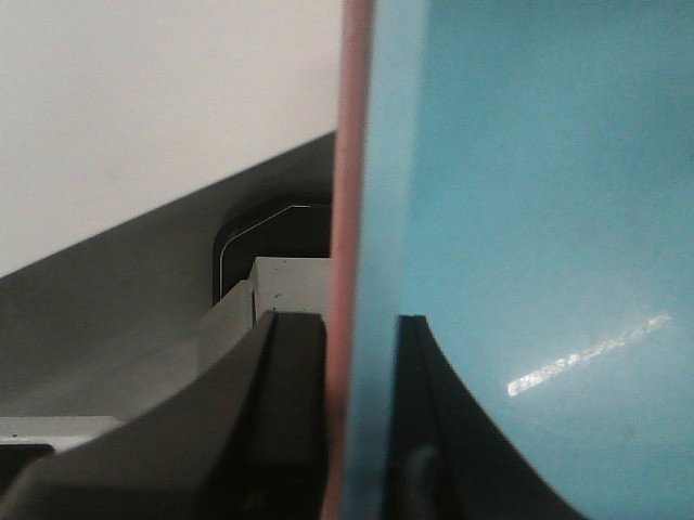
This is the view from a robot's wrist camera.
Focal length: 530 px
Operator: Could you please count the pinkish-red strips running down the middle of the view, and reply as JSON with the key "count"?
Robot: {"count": 1}
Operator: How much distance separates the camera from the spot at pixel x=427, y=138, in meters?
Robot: approximately 0.174 m
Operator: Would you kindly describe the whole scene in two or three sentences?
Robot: A smooth, slightly shiny light blue surface fills the right side, with a paler blue edge and a pinkish-red strip running down beside it. To the left are a large white surface, a grey area, a black shape with a rounded corner and some off-white parts. Dark gripper fingers reach in from the bottom of the view.
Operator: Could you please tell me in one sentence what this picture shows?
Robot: It is a close-up view from a gripper's camera, showing a smooth light blue surface beside a narrow pinkish-red strip, with white, grey and black shapes behind them.
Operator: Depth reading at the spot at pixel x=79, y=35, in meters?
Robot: approximately 0.308 m
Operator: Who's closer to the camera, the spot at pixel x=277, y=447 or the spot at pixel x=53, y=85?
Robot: the spot at pixel x=277, y=447
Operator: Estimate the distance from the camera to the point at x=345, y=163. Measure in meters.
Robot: approximately 0.090 m
